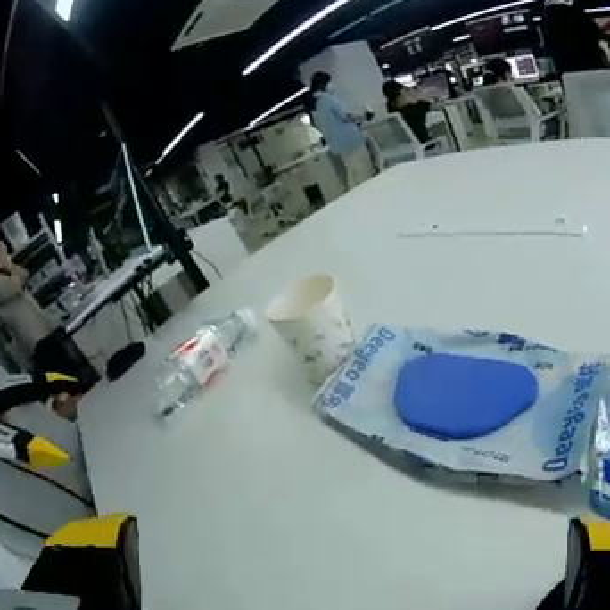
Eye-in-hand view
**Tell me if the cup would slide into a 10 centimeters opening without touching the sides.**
Yes

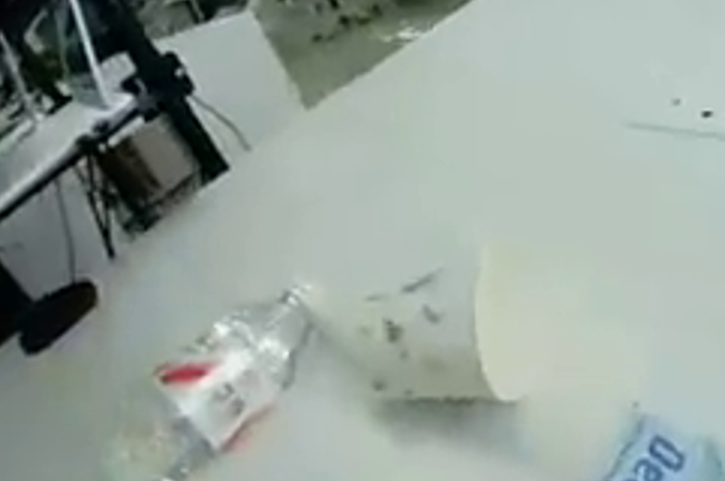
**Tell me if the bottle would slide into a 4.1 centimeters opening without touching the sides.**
No

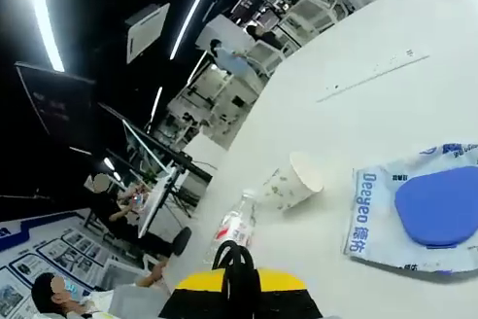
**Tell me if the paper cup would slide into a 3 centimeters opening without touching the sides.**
No

